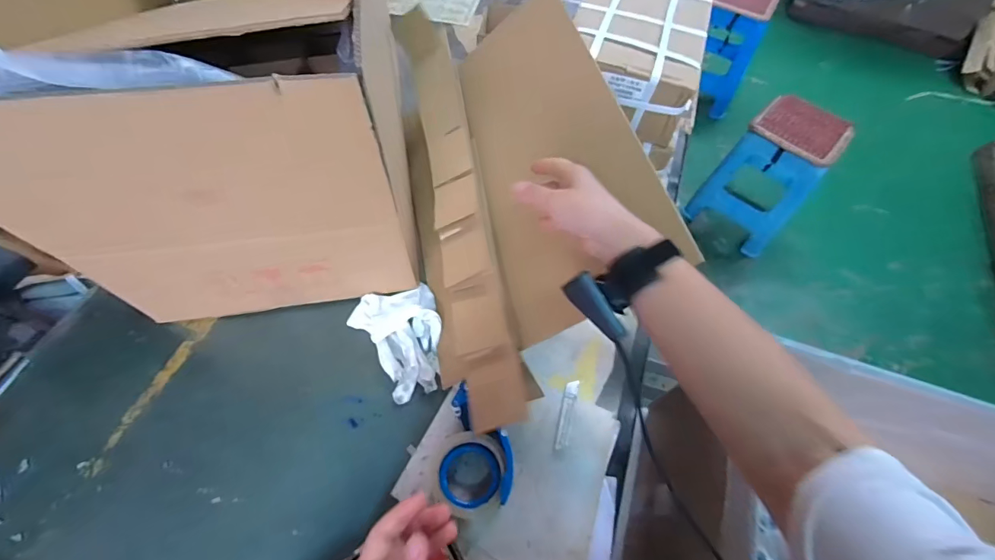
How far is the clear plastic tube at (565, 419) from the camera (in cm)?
60.1
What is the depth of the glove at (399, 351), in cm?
62.8
